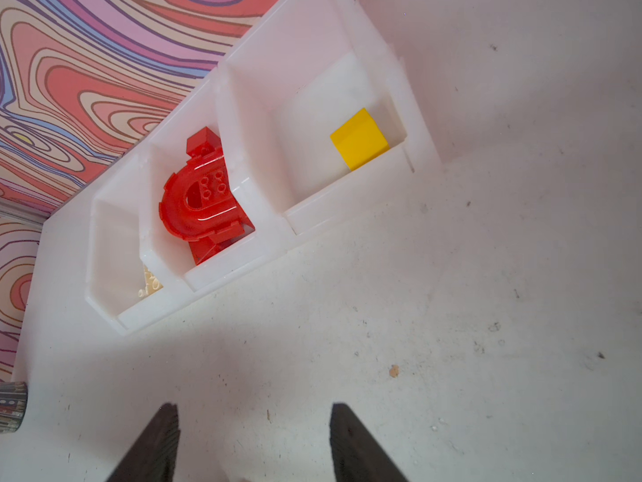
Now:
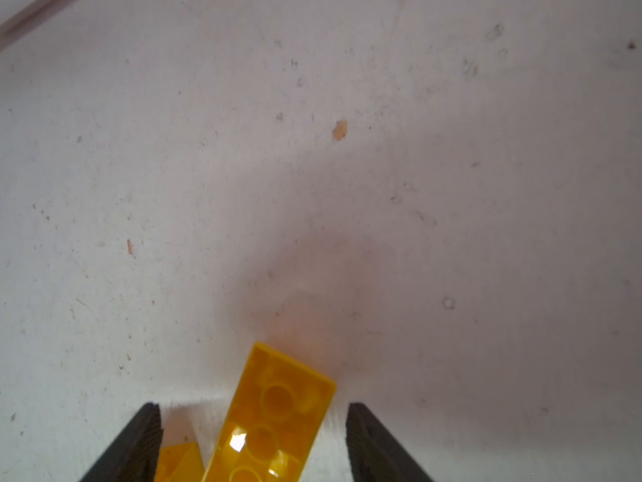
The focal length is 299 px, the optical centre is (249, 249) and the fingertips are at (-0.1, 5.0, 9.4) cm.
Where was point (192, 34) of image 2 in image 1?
[307, 294]
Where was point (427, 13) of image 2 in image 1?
[447, 306]
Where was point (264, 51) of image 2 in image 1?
[347, 312]
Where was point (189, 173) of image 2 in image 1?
[303, 377]
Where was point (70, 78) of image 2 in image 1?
[243, 307]
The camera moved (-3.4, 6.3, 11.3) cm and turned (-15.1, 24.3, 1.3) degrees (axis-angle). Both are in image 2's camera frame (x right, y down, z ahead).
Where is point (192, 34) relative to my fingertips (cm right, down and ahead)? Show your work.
Match in image 1: (307, 294)
Lens distortion: small, but non-square pixels can throw off triangulation
Depth by eye: about 14.3 cm
Right of the camera: about -2.7 cm
Down from the camera: about -9.7 cm
From the fingertips = (right, down, depth) - fingertips = (-2.7, -9.7, 14.3) - (-0.1, 5.0, 9.4) = (-2.6, -14.7, 4.9) cm
Would closing now pinch that exact spot? no
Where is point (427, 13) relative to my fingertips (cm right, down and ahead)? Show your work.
Match in image 1: (447, 306)
Lens distortion: small, but non-square pixels can throw off triangulation
Depth by eye: about 11.8 cm
Right of the camera: about 7.1 cm
Down from the camera: about -8.8 cm
From the fingertips = (right, down, depth) - fingertips = (7.1, -8.8, 11.8) - (-0.1, 5.0, 9.4) = (7.2, -13.8, 2.4) cm
Would closing now pinch that exact spot? no
